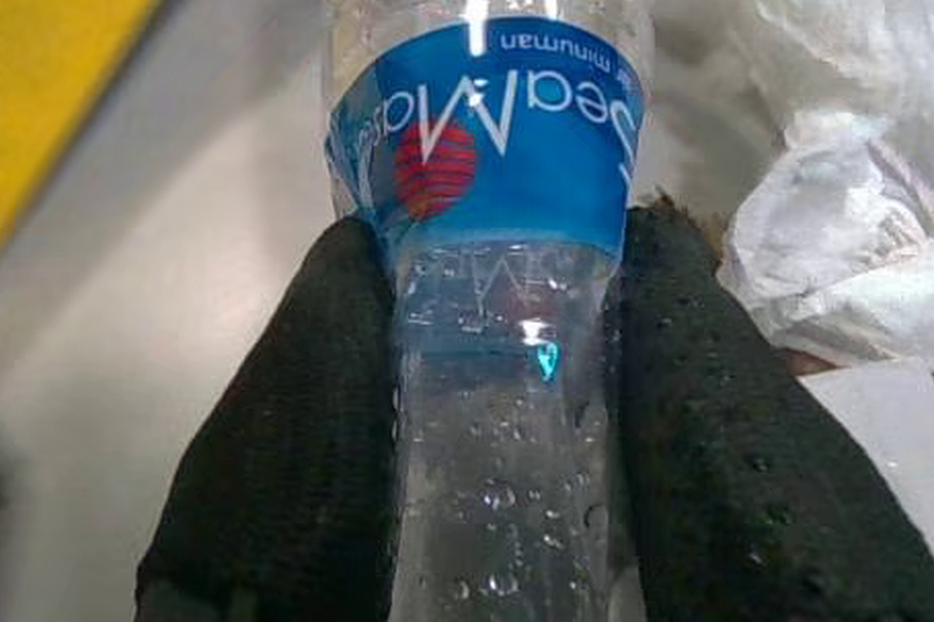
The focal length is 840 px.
Input: How long is the blue label @ [464, 138]? (Unit: centimeters)
Output: ~3.5 centimetres.
Input: Which lies at a shorter distance from the camera: the white tissue @ [898, 235] or the blue label @ [464, 138]?
Output: The blue label.
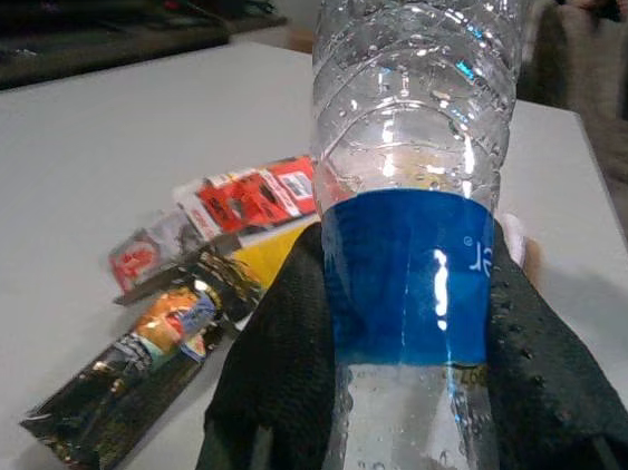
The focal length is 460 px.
Input: Which lies at a shorter distance from the camera: the blue label @ [408, 251] or the dark snack wrapper @ [94, 420]?
Output: The blue label.
